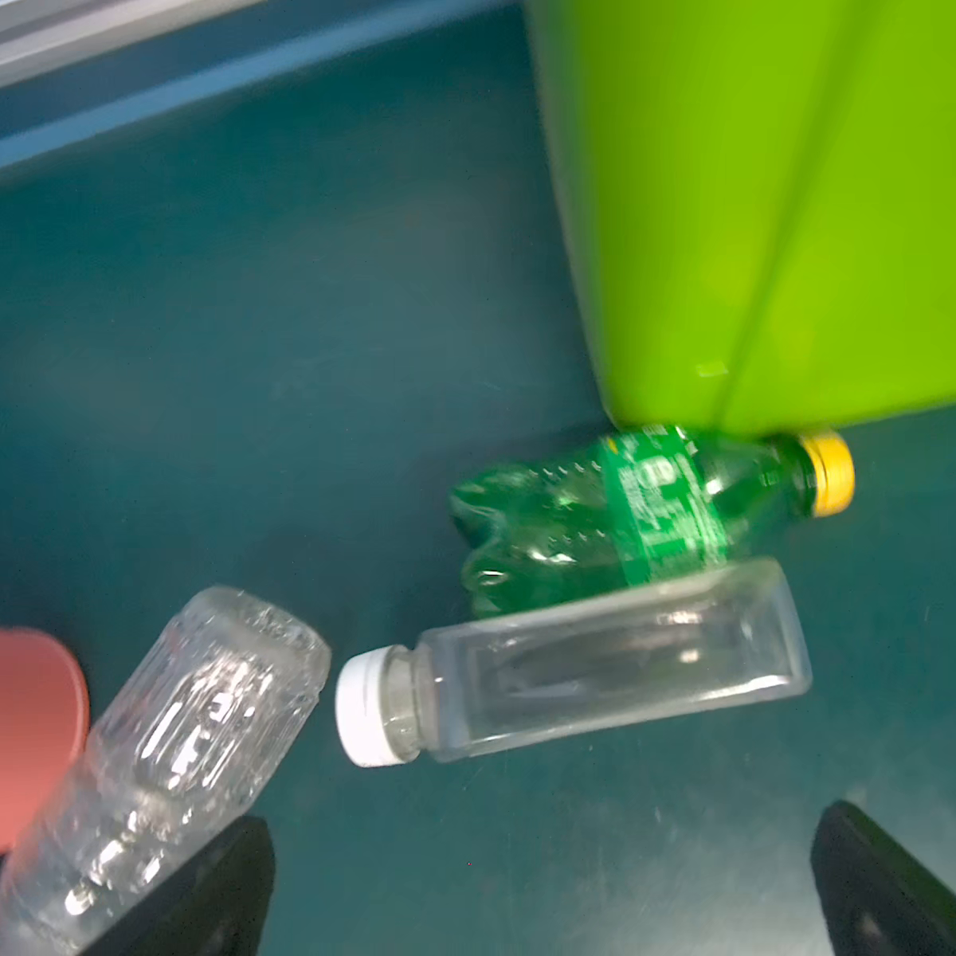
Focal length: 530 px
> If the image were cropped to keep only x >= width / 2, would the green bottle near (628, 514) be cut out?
no
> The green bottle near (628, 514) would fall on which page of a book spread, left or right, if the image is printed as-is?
right
